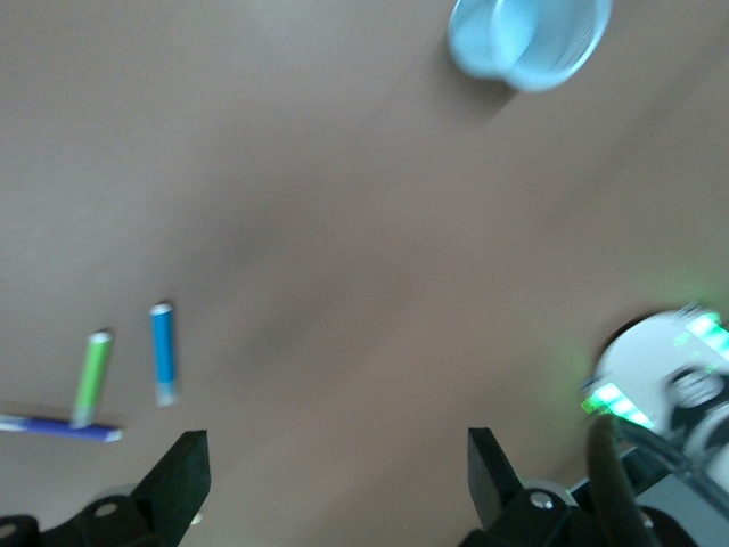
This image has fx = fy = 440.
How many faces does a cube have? Six faces.
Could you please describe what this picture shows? The picture shows a plain, light brownish-grey surface with a few coloured markers and a light blue cup, along with black gripper jaws and a white device with green lights at the edge.
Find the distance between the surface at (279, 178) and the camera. 43.3 centimetres
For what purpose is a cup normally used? A cup is normally used for holding beverages to drink.
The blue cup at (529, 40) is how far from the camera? 40.2 centimetres
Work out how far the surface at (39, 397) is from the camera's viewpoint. 49.9 centimetres
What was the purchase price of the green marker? The price of the green marker cannot be determined from the photo.
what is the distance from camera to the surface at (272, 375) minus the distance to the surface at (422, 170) 8.5 centimetres
